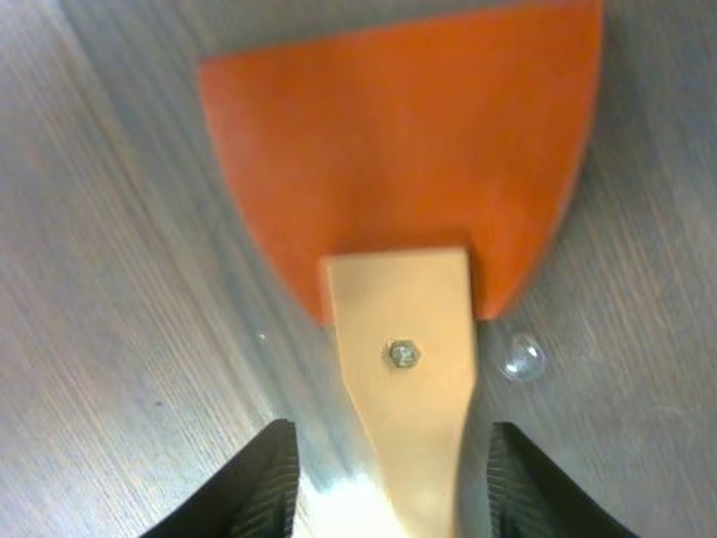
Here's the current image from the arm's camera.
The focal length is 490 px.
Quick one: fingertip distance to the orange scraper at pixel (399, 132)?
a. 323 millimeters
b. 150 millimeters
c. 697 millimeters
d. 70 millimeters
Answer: d
